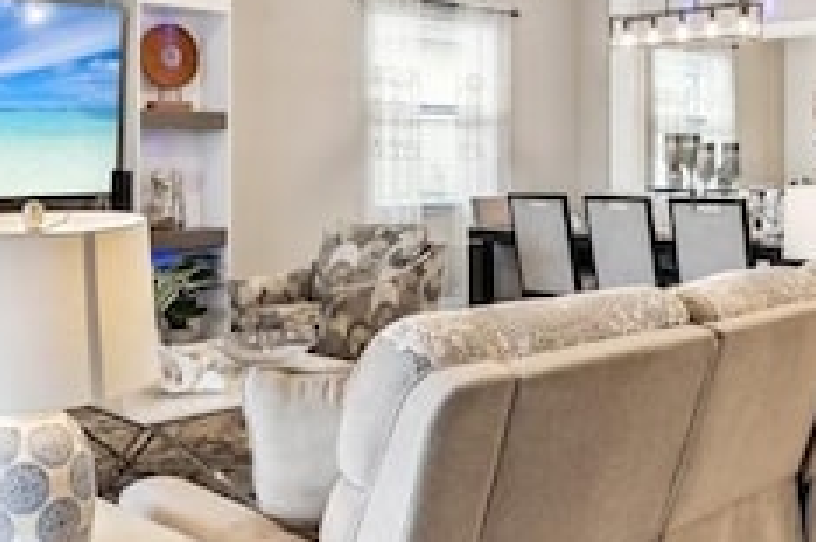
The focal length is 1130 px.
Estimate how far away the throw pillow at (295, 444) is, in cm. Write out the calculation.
Edge pixels: (304, 356), (285, 524)
Physical span ≈ 31.8 cm
Span in pixels = √((304 - 285)² + (524 - 356)²) = 169 px
Distance = focal length × physical span / span in pixels = 1130 × 31.8 / 169 = 212.6 cm
